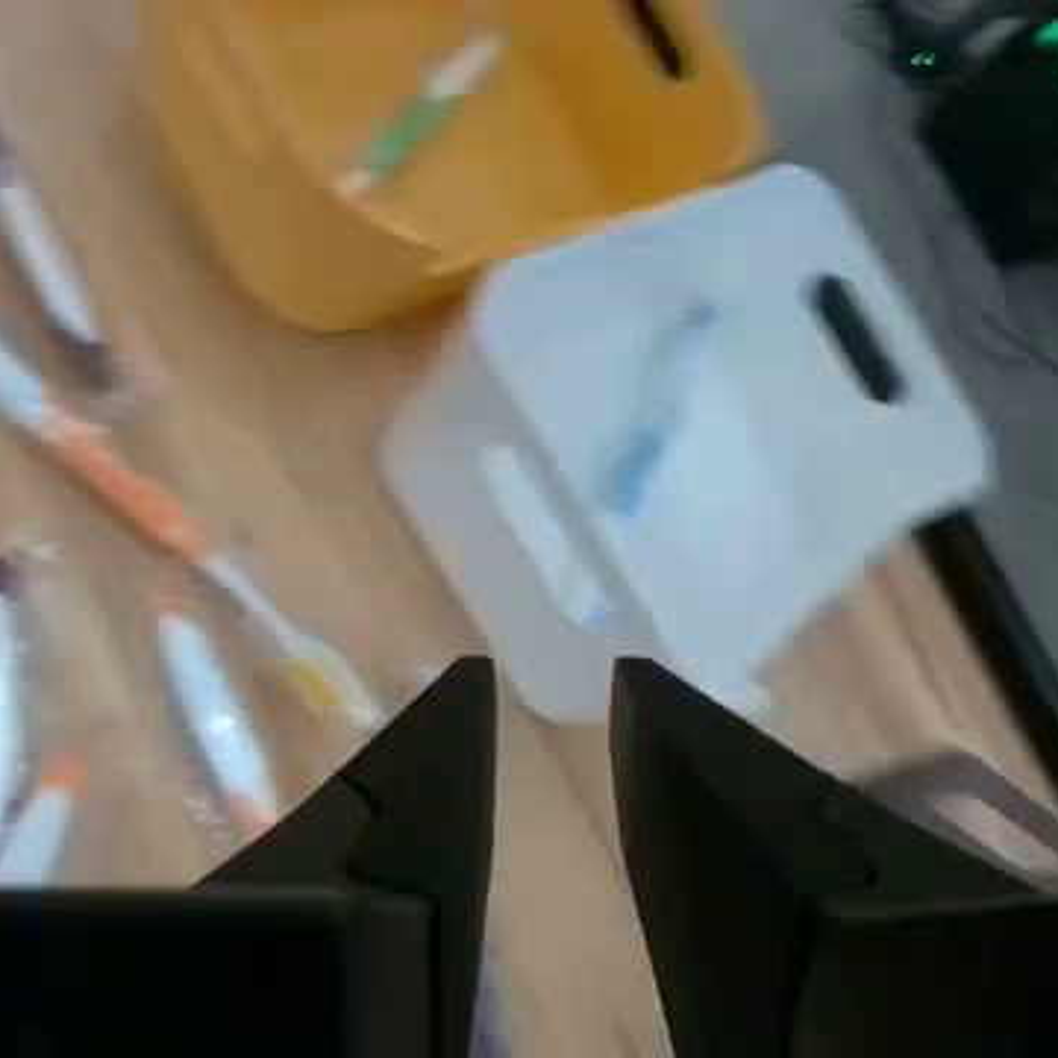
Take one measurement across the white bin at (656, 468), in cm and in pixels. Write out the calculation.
Real span ~ 14.3 cm
Opposite edges: (561, 247), (796, 634)
Apparent span = sqrt((796 - 561)**2 + (634 - 247)**2) = 453 px
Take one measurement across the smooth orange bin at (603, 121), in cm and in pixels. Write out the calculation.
Real span ~ 19.4 cm
Opposite edges: (180, 166), (745, 166)
Apparent span = 745 - 180 = 565 px
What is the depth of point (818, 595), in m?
0.321
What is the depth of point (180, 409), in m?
0.283
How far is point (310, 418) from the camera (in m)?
0.305
